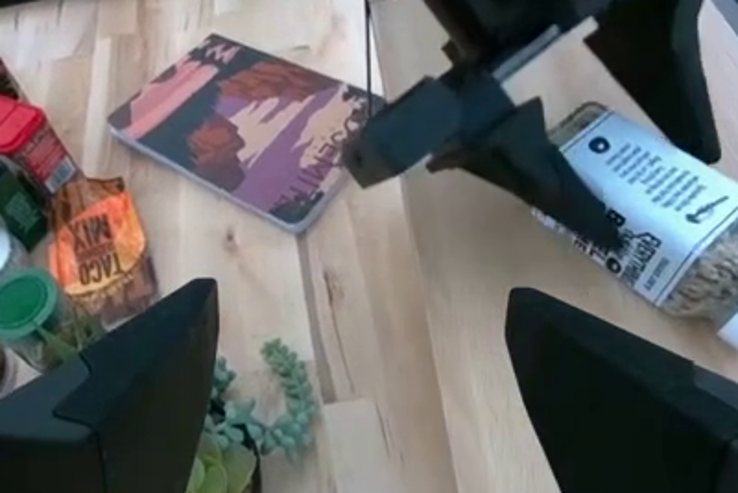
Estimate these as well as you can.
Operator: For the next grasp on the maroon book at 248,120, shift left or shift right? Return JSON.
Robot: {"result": "left"}
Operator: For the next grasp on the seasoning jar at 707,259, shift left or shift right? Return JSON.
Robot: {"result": "right"}
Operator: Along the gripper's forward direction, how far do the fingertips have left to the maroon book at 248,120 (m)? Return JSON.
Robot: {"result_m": 0.423}
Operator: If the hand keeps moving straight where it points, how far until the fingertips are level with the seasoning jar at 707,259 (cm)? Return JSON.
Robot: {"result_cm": 9.6}
